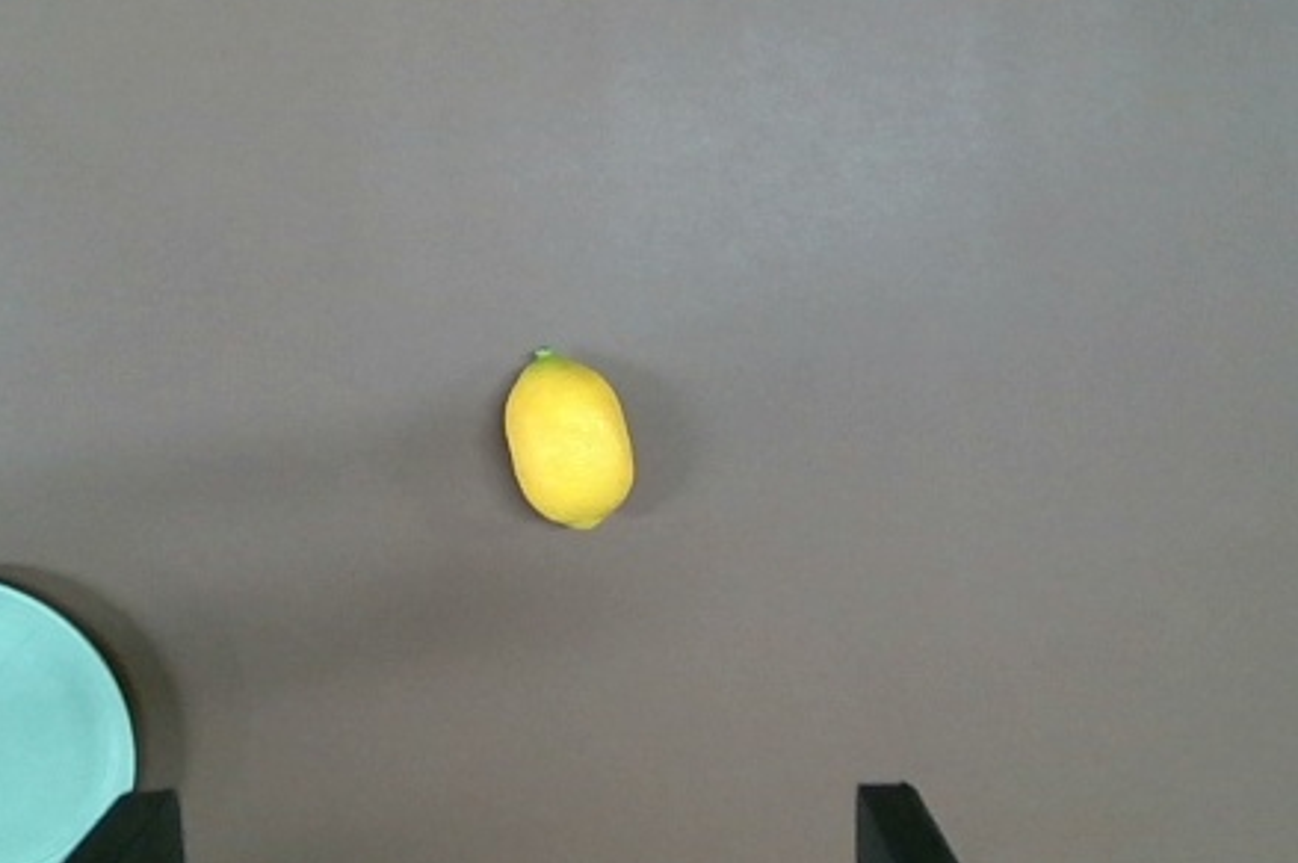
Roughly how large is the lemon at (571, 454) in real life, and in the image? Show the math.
True size: about 8.6 cm
Opposite edges: (551, 353), (586, 527)
Apparent size = sqrt((586 - 551)^2 + (527 - 353)^2) = 177 px
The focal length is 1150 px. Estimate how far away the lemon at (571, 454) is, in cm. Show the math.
Depth = focal length * true size / apparent size = 1150 * 8.6 / 177 = 55.9 cm
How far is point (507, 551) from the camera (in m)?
0.615
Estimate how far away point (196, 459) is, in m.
0.610
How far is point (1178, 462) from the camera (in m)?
0.611
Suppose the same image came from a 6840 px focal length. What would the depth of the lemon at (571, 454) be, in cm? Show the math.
Depth = focal length * true size / apparent size = 6840 * 8.6 / 177 = 332.3 cm
